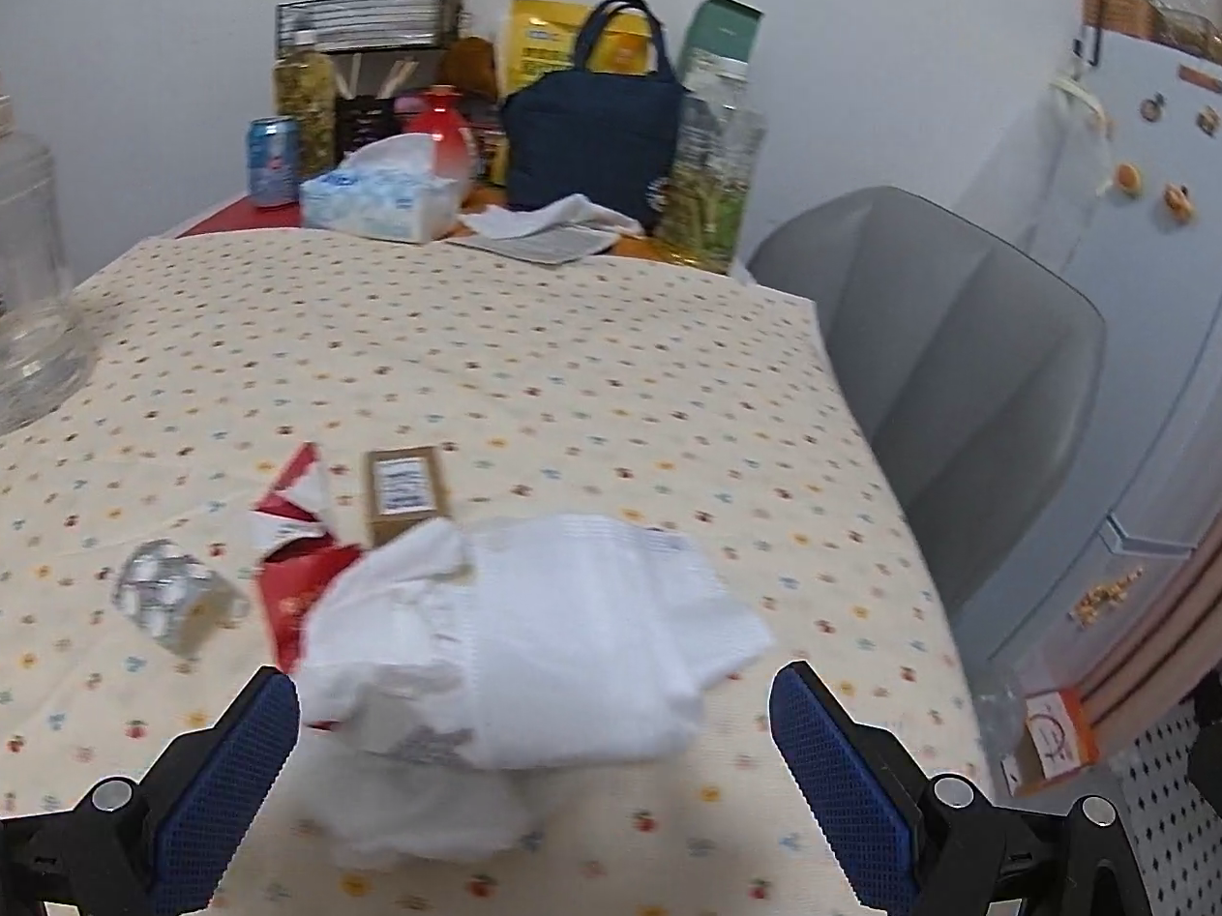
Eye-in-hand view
Operator: The small brown box at (404, 489) width? No need to be exact.
Robot: 31 mm
Operator: Please tell me the depth of the torn red-and-white wrapper at (302, 554) as seen from the camera. No need to be exact.
Robot: 208 mm
